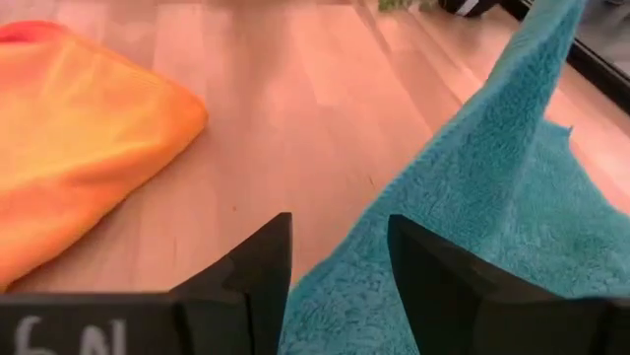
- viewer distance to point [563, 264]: 21.8 cm
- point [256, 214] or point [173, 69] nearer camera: point [256, 214]
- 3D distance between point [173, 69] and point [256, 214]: 17.4 cm
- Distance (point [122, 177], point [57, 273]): 6.3 cm
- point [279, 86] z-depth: 29.9 cm
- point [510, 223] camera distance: 23.4 cm
